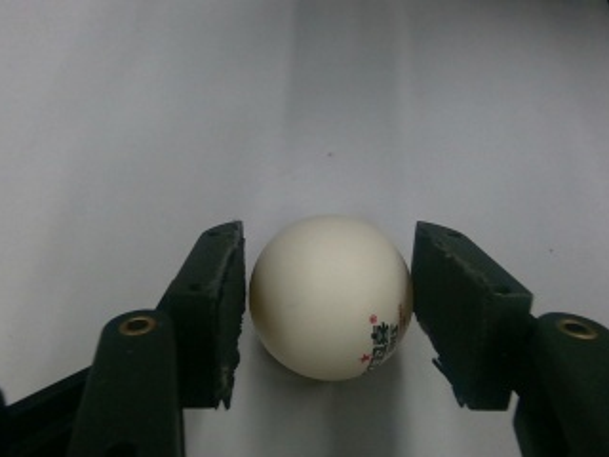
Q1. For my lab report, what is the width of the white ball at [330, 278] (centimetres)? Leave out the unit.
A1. 3.3

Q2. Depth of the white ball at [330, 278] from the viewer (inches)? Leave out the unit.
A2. 3.0

